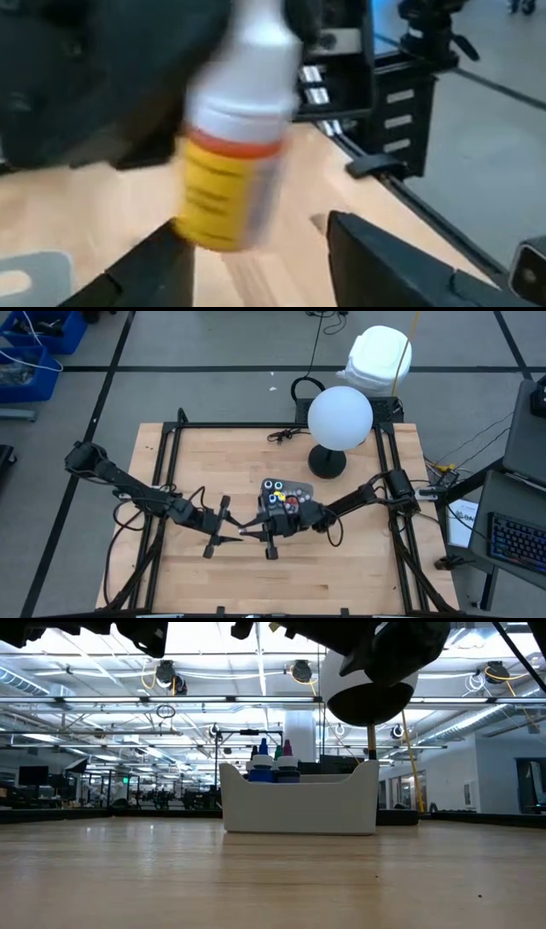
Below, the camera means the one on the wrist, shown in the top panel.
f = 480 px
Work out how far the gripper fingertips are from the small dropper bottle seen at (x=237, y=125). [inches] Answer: Looks like 1.5in.
